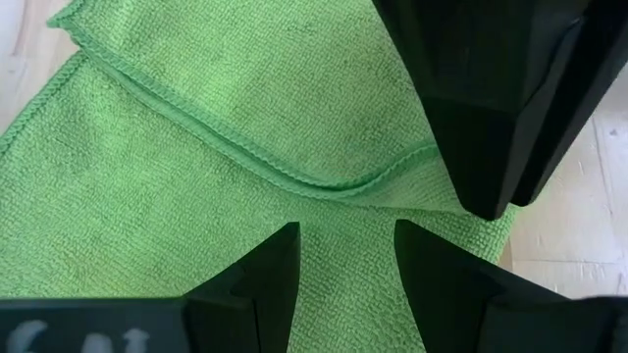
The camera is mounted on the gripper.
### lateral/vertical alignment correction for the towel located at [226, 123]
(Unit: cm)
Left: 5.0 cm, up: 3.1 cm.

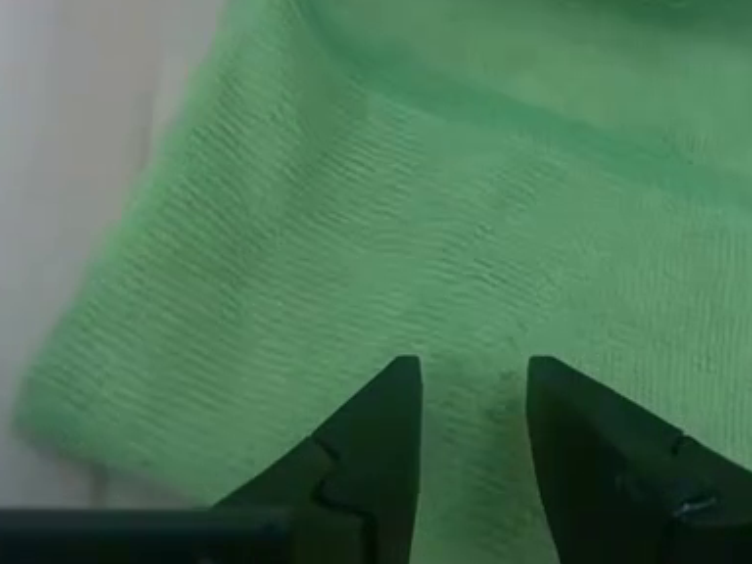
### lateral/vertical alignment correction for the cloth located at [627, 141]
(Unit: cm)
Right: 3.5 cm, up: 3.4 cm.

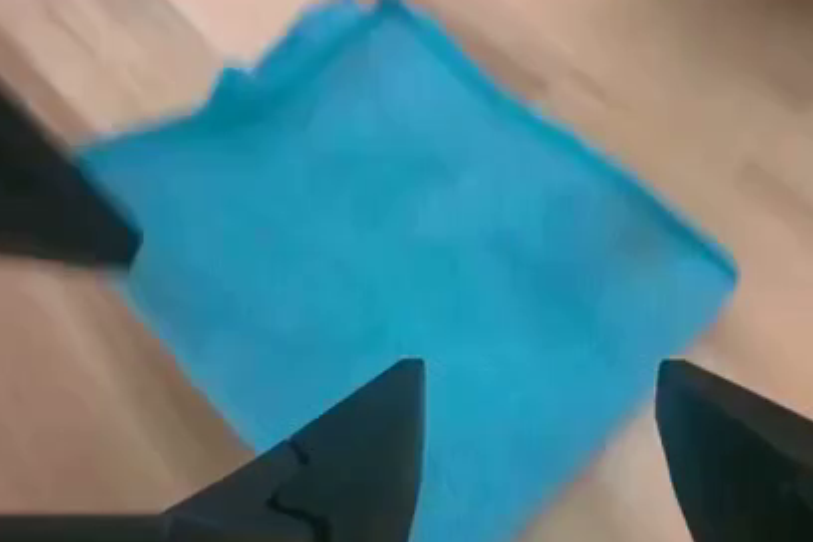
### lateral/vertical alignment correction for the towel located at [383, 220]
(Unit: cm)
Left: 4.0 cm, up: 0.1 cm.

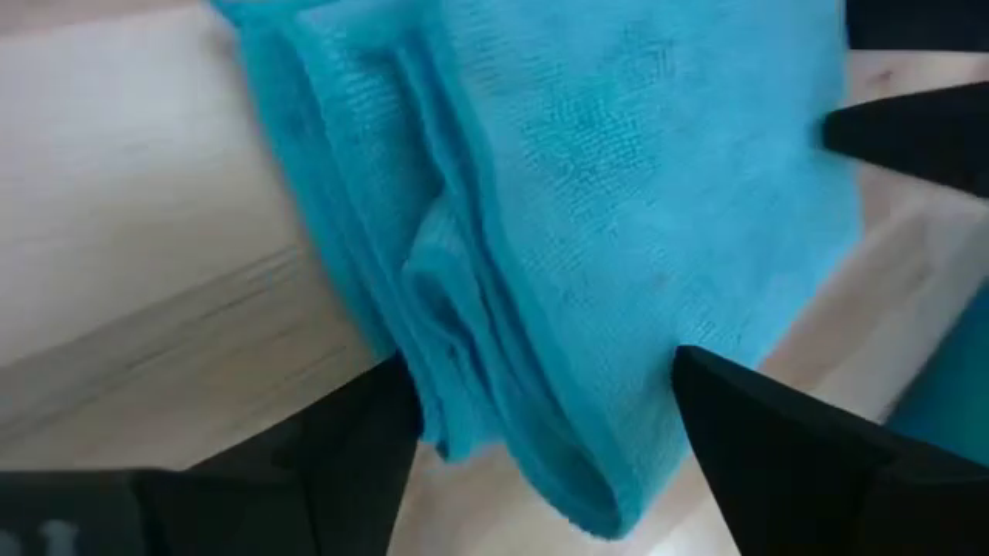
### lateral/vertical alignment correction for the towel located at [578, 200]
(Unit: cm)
Right: 0.5 cm, up: 3.7 cm.

